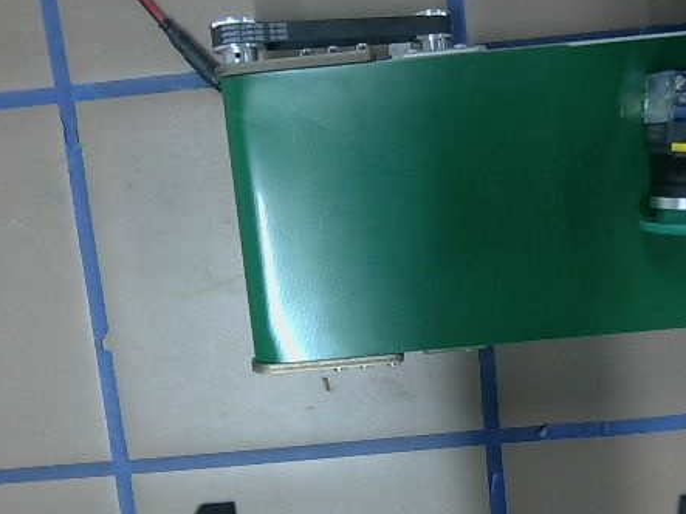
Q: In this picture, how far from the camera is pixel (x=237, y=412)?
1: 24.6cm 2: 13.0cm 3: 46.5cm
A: 3
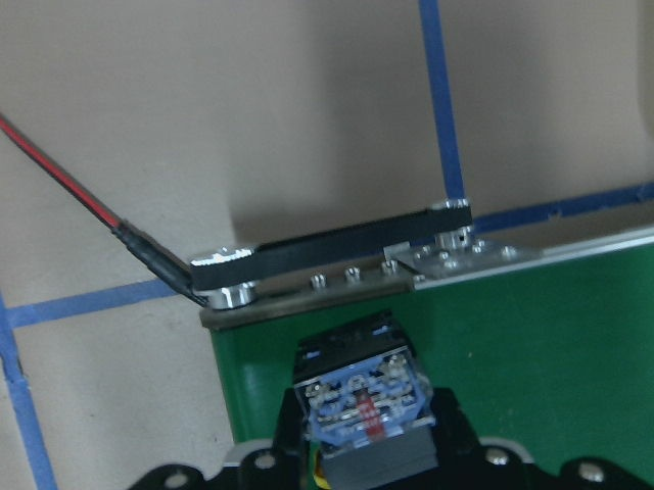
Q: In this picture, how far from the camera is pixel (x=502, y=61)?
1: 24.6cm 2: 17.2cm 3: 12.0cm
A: 1
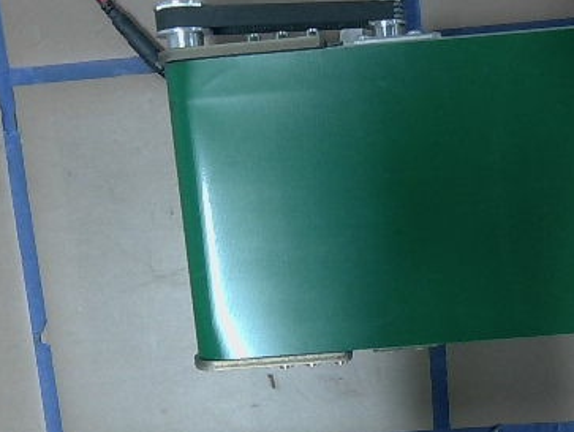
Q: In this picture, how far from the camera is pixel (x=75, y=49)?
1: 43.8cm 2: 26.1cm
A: 1
